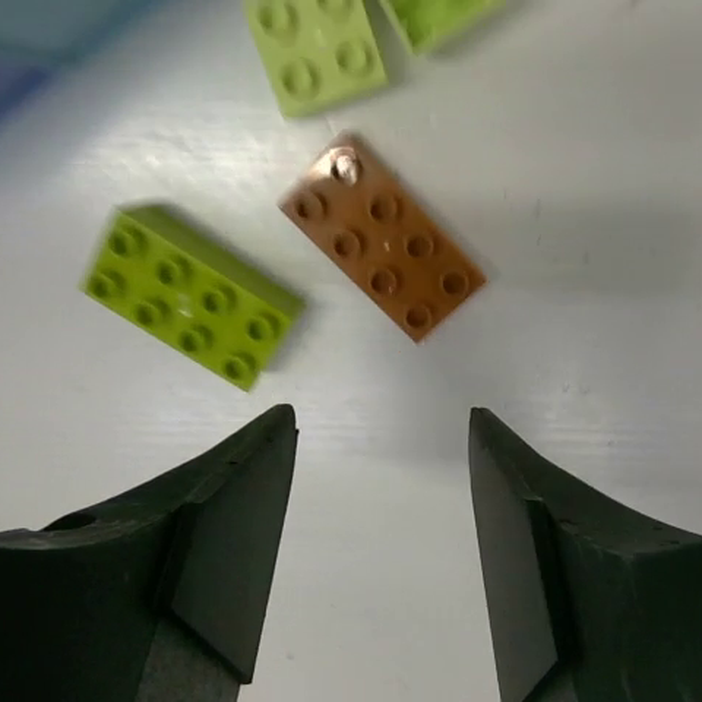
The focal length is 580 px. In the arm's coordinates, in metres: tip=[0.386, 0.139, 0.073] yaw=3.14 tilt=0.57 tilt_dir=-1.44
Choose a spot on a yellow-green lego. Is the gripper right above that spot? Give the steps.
Yellow-green lego: pixel (160, 274)
Going straight down, the gripper lands at: (400, 352)
Offset right in the image ≈ -0.073 m
Offset up in the image ≈ 0.031 m
Image right, in the arm's axes = (cos(yaw), sin(yaw)) = (cos(3.14), sin(3.14)) = (-1.000, 0.002)
Image up, in the arm's axes = (-sin(yaw), cos(yaw)) = (-0.002, -1.000)
Move = offset right × image right + offset up × image up = -0.073 × (-1.000, 0.002) + 0.031 × (-0.002, -1.000) = (0.073, -0.031) m
New position = tip + move = (0.386, 0.139) + (0.073, -0.031) = (0.459, 0.108) m
Length of the move = √(0.073² + (-0.031)²) = 0.079 m
Lined up (within 0.02 m)? 0.079 ≥ 0.02, so no
